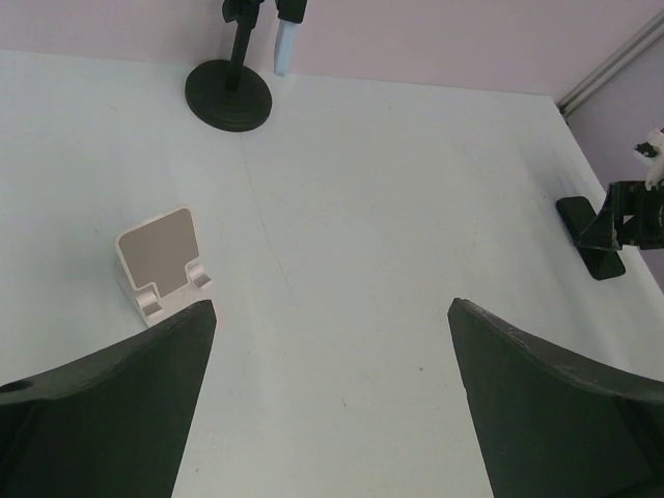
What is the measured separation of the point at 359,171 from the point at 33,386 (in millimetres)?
521

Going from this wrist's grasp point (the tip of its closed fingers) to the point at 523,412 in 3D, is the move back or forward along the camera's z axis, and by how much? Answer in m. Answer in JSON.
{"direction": "back", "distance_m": 0.059}

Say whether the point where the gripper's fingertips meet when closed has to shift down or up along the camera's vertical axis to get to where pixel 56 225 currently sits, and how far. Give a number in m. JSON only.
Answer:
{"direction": "up", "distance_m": 0.044}

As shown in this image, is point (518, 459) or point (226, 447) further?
point (226, 447)

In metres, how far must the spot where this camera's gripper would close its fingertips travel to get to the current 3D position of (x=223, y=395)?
0.286

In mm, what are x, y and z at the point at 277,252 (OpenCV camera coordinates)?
(-67, 0, 472)

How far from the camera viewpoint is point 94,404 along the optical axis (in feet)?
0.253

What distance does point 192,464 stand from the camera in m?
0.355

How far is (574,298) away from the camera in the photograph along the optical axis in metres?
0.614

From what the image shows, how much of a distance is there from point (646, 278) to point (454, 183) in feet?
1.306

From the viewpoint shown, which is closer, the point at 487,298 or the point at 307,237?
the point at 307,237

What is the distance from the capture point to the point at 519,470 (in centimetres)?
9.3

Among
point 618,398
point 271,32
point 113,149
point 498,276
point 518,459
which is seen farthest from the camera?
point 498,276

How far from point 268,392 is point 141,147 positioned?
0.312 metres

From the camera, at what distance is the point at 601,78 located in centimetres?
80.3

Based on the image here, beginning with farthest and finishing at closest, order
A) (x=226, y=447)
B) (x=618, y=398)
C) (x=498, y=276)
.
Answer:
1. (x=498, y=276)
2. (x=226, y=447)
3. (x=618, y=398)

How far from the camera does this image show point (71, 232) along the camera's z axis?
40.1 cm

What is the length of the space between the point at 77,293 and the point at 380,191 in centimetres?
38.0

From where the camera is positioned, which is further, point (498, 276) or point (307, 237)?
point (498, 276)

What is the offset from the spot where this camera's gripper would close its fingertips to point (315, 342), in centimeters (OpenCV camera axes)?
(-2.0, 8.1, 29.3)

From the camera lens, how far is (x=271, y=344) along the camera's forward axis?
16.69 inches

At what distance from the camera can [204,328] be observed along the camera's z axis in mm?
140

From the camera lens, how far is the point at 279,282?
45.6 centimetres

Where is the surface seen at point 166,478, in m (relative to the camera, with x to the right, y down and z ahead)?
(-0.046, 0.061, 0.108)

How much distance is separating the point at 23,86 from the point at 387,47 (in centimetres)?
47.3

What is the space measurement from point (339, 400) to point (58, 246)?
1.050ft

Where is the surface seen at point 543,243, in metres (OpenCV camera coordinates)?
(0.331, -0.014, 0.642)
